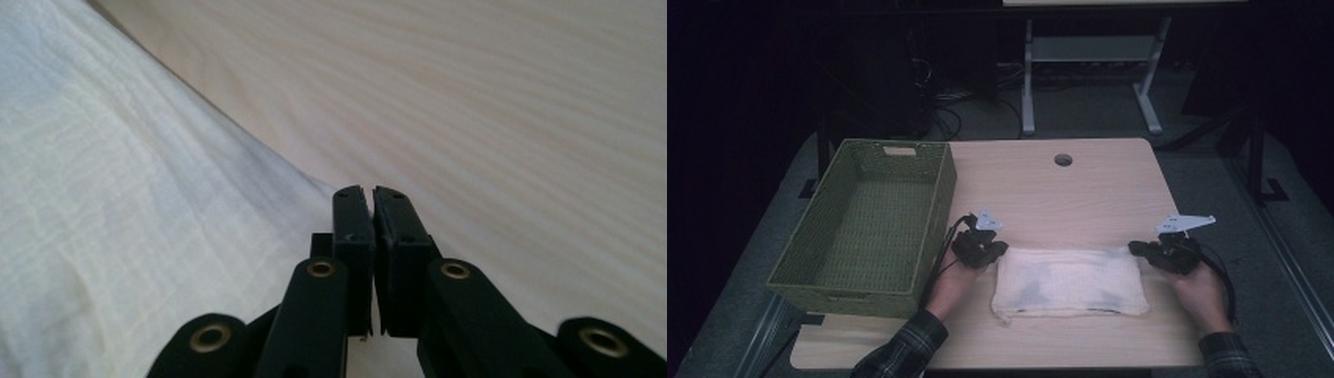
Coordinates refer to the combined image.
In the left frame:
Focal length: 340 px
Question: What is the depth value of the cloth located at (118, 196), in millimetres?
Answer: 153

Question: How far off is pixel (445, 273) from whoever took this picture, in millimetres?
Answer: 68

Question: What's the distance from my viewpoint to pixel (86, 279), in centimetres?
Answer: 13.4

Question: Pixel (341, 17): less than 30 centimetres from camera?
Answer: Yes

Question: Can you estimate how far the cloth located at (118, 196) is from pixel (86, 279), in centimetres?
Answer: 3.8

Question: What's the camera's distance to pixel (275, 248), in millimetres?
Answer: 138

